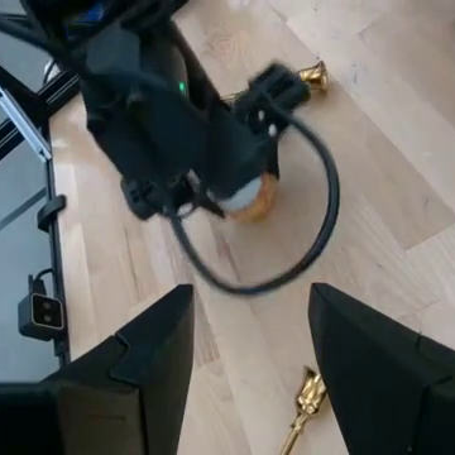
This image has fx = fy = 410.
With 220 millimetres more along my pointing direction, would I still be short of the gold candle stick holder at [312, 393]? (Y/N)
N
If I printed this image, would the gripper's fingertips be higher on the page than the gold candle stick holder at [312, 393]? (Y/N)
Y
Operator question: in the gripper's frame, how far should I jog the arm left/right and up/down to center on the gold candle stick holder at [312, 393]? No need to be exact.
Right: 3 inches, down: 7 inches
